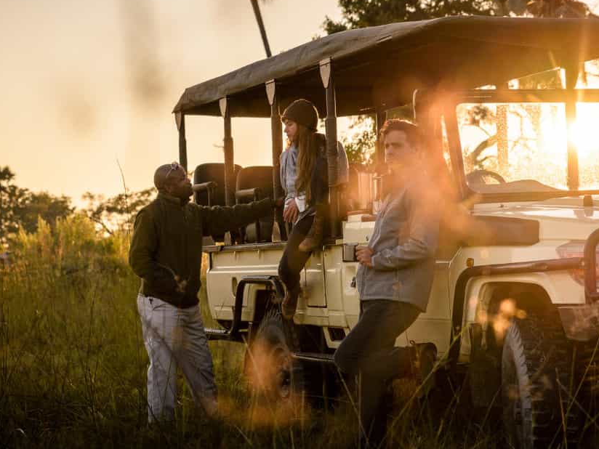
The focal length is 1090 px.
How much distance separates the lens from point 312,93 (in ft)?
30.3

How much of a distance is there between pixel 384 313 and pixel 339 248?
4.65ft

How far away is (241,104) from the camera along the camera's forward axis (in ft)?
31.3

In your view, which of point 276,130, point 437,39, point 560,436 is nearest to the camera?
point 560,436

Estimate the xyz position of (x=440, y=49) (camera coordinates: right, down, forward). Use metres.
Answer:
(0.98, -1.22, 7.59)

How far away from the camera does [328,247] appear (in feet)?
24.3

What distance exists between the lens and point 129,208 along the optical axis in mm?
7383

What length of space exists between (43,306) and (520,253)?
28.3ft

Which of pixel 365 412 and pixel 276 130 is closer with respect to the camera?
pixel 365 412

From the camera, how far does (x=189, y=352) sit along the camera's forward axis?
25.7ft

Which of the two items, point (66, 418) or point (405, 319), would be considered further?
point (66, 418)

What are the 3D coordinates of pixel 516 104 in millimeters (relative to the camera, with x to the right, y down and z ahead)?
(1333, -735, 6726)

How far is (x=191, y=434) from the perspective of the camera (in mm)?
6519

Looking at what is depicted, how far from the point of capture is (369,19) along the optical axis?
2742 centimetres

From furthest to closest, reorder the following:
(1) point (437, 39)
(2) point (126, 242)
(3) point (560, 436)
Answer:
(2) point (126, 242)
(1) point (437, 39)
(3) point (560, 436)

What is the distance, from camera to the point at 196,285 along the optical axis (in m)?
7.95

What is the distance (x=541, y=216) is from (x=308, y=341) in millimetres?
3016

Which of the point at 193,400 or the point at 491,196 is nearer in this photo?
the point at 491,196

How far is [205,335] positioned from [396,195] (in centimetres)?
244

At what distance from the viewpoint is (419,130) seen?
6057 millimetres

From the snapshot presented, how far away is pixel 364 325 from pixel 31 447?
6.93 ft

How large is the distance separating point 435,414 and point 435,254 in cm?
196

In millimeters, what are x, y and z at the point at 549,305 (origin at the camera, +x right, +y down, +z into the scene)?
(1276, 414, 5601)
